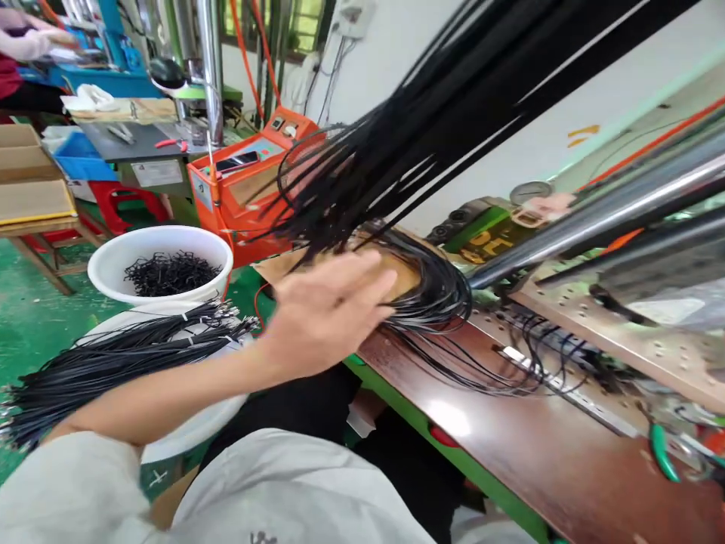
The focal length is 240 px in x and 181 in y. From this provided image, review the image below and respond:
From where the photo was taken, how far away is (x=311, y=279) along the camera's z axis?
6.46 inches

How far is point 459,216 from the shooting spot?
63.4cm

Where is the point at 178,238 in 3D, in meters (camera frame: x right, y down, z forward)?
(-0.831, -0.212, 0.906)

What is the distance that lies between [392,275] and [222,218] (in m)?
0.860

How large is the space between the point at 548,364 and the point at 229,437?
58.7 cm

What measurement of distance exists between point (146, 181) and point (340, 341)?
981 mm

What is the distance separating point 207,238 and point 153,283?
0.368 metres

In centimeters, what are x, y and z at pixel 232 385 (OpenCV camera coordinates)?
(-10.2, 12.2, 16.9)

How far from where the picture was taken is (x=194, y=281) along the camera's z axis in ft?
2.718

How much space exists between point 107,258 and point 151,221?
960 millimetres

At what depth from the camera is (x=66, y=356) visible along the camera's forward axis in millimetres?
396

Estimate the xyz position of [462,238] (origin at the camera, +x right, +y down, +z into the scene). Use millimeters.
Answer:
(237, -113, 707)

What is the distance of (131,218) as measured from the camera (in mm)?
1279

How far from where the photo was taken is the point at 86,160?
77.0cm

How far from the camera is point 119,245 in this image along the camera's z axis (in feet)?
2.354

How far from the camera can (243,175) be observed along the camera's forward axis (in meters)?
0.725

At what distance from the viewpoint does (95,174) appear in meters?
0.837
